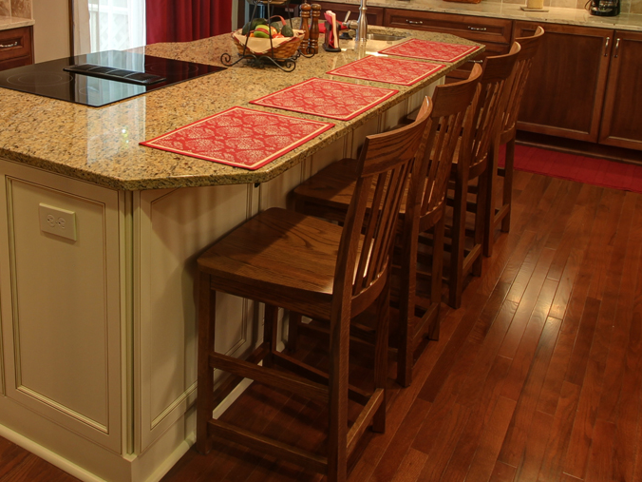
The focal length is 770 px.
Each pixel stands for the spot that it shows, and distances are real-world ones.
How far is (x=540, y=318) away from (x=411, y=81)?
43.0 inches

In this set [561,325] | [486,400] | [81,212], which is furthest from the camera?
[561,325]

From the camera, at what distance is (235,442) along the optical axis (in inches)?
85.4

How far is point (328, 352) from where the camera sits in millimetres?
2855

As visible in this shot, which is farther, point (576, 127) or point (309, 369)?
point (576, 127)

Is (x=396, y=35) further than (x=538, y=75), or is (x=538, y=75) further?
(x=538, y=75)

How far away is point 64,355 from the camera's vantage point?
202 centimetres

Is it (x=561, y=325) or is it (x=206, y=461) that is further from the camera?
(x=561, y=325)

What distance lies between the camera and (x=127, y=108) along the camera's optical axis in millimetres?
2240

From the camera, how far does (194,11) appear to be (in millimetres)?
5148

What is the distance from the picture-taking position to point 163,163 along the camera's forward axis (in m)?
1.78

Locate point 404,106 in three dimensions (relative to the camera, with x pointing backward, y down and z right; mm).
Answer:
(-3717, -641, 391)

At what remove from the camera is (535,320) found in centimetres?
316

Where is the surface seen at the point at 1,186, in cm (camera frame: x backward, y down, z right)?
(-193, -14, -83)

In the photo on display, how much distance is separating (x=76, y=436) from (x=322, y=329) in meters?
1.09

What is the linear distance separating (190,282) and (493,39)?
3.89m

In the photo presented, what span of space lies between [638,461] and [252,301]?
49.1 inches

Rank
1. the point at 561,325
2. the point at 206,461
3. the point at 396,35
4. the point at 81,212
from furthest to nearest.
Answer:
1. the point at 396,35
2. the point at 561,325
3. the point at 206,461
4. the point at 81,212

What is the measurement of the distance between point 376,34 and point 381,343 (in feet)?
6.89

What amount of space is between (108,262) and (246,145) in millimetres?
452

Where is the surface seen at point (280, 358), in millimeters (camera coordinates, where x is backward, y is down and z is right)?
(-2562, 390, -135)

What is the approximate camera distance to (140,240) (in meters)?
1.80

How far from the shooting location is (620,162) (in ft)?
17.5
